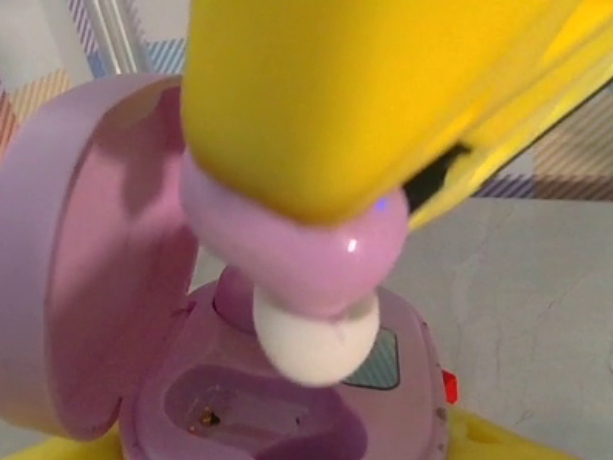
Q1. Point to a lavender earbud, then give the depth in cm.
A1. 312,266, 4.6 cm

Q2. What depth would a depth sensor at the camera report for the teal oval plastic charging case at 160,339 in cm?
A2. I don't see the teal oval plastic charging case anywhere in the frame.

